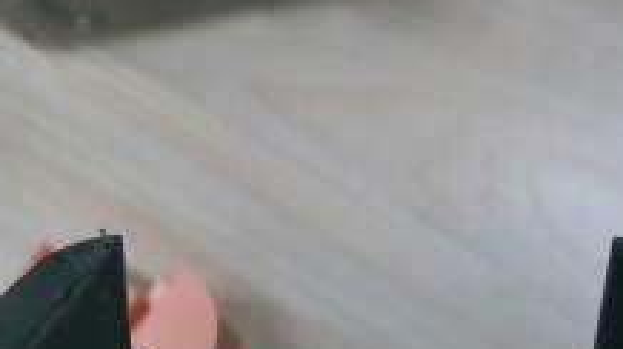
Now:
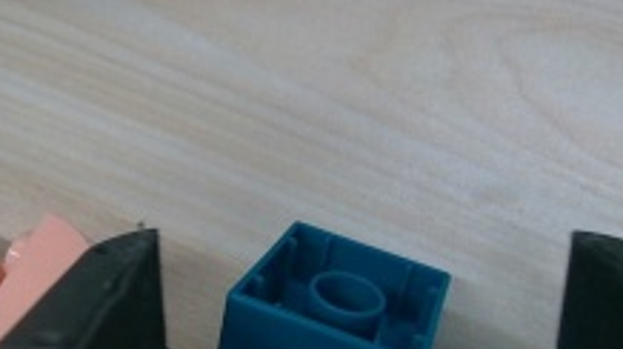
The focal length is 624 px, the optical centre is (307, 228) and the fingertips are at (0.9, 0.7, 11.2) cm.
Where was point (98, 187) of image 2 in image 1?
[206, 240]
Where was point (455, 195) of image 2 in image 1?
[475, 286]
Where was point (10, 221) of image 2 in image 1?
[142, 259]
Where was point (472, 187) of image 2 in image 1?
[489, 282]
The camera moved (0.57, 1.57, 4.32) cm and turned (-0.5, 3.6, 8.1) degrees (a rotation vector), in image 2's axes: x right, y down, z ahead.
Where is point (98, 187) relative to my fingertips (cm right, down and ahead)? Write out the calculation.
Same point in image 1: (206, 240)
Lens distortion: small
Without the rotation = (206, 240) rotated by (0.5, -3.6, -8.1) degrees = (168, 252)
Shift in x = 168 − 98 = 70 px
Pixels from centre = 168 − 307 = -139 px
Depth = (focal length × move right − pixels from centre × move ahead) / shift = (624 × 0.57 − (-139) × 4.32) / 70 = (355.68 − (-600.48)) / 70 = 956.16 / 70 = 13.7 cm
Right of the camera = (x − centre x) × depth / focal length = (98 − 307) × 13.7 / 624 = -4.6 cm
Down from the camera = (y − centre y) × depth / focal length = (187 − 228) × 13.7 / 624 = -0.9 cm
From the fingertips = (right, down, depth) − fingertips = (-4.6, -0.9, 13.7) − (0.9, 0.7, 11.2) = (-5.5, -1.6, 2.5) cm
If I closed now, would that point be between the fingertips? no
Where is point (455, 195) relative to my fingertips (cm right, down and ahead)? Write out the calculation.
Same point in image 1: (475, 286)
Lens distortion: small
Without the rotation = (475, 286) rotated by (0.5, -3.6, -8.1) degrees = (440, 259)
Shift in y = 259 − 195 = 64 px
Pixels from centre = 259 − 228 = 31 px
Depth = (focal length × move down − pixels from centre × move ahead) / shift = (624 × 1.57 − 31 × 4.32) / 64 = (979.68 − 133.92) / 64 = 845.76 / 64 = 13.2 cm
Right of the camera = (x − centre x) × depth / focal length = (455 − 307) × 13.2 / 624 = 3.1 cm
Down from the camera = (y − centre y) × depth / focal length = (195 − 228) × 13.2 / 624 = -0.7 cm
From the fingertips = (right, down, depth) − fingertips = (3.1, -0.7, 13.2) − (0.9, 0.7, 11.2) = (2.2, -1.4, 2.0) cm
If I closed now, would that point be between the fingertips? no
